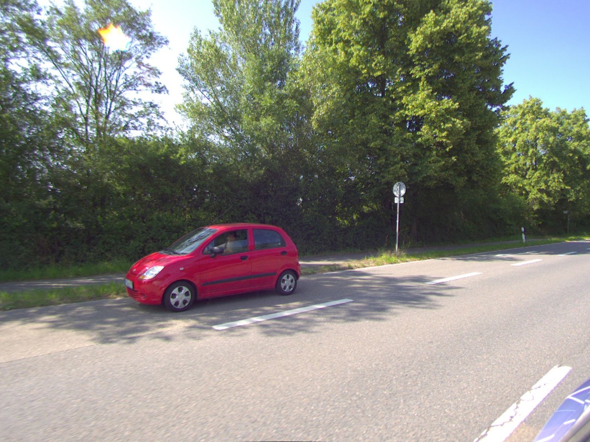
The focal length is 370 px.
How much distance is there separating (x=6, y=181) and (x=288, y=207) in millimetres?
10787

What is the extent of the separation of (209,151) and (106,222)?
5127 millimetres

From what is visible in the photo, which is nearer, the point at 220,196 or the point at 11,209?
the point at 11,209

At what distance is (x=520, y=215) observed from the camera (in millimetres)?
37749

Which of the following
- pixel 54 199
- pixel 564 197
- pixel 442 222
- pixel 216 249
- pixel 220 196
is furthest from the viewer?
pixel 564 197

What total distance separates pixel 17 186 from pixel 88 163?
286 centimetres

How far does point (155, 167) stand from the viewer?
13.2m

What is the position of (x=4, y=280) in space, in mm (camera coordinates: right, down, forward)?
(-7685, 1522, 9511)

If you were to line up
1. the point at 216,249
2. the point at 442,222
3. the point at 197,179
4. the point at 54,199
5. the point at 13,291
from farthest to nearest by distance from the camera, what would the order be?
the point at 442,222 > the point at 197,179 > the point at 54,199 > the point at 13,291 > the point at 216,249

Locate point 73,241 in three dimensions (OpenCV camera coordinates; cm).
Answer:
(-740, 65, 1208)

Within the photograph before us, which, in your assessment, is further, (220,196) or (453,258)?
(220,196)

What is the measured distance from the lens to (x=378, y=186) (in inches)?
717

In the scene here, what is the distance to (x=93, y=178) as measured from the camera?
41.3 feet

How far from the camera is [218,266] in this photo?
6688mm

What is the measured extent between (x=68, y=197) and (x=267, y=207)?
7649 millimetres

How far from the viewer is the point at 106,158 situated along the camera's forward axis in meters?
12.5

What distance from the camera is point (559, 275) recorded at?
419 inches

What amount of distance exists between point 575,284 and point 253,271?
7859 mm

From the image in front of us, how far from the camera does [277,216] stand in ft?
53.8

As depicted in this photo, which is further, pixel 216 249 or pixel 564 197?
pixel 564 197

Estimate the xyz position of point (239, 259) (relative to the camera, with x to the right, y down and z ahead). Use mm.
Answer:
(-1055, 710, 6984)

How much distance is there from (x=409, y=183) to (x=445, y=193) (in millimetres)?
5678

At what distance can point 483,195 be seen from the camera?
97.5 ft
